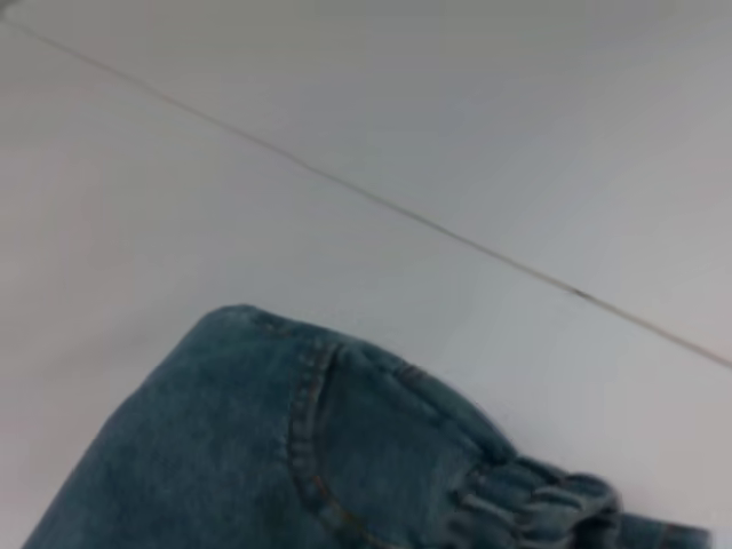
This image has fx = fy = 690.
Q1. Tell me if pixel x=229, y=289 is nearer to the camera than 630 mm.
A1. yes

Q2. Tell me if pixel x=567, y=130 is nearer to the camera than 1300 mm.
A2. yes

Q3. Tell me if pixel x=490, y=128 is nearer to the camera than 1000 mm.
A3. yes

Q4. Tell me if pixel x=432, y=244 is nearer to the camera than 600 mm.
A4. yes

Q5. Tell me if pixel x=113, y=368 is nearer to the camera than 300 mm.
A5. no

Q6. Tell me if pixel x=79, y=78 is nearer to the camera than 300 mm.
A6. no

